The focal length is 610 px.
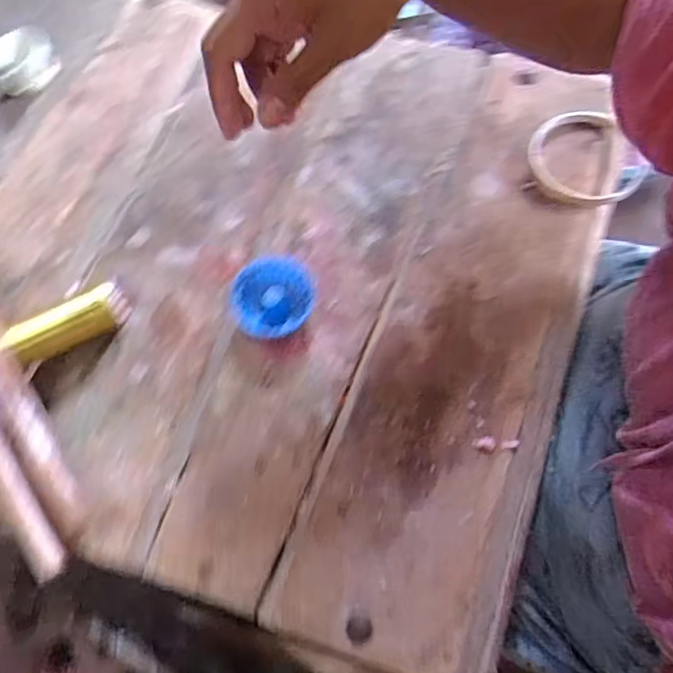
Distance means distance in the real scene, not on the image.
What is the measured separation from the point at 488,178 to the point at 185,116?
0.898 feet

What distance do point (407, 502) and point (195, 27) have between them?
479 millimetres

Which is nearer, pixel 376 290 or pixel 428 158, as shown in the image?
pixel 376 290

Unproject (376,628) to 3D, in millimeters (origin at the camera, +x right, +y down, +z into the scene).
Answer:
(25, 184, 386)

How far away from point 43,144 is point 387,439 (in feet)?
1.30

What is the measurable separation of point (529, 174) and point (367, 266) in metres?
0.16

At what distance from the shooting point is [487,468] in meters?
0.42

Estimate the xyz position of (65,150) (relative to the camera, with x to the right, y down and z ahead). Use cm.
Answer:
(-23.8, -16.4, 53.8)

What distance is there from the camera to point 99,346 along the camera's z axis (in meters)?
0.46

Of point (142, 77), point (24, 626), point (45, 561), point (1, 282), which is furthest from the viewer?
point (142, 77)

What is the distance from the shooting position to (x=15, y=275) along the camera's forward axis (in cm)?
49.0

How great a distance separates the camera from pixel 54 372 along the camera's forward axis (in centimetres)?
45.4

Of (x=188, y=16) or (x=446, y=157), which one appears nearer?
(x=446, y=157)

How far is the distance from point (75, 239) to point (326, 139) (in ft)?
0.75

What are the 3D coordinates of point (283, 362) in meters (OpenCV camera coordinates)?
(-0.039, 0.019, 0.453)

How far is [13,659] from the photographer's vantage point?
429mm

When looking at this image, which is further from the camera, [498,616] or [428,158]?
[428,158]

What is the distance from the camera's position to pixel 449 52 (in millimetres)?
573

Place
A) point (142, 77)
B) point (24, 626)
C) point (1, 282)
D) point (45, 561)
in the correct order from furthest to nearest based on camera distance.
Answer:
point (142, 77)
point (1, 282)
point (24, 626)
point (45, 561)

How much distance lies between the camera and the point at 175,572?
400 mm

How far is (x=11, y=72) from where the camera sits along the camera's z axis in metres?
0.94

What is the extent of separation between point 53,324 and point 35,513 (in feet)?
0.43

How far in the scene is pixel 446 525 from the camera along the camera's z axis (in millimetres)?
402
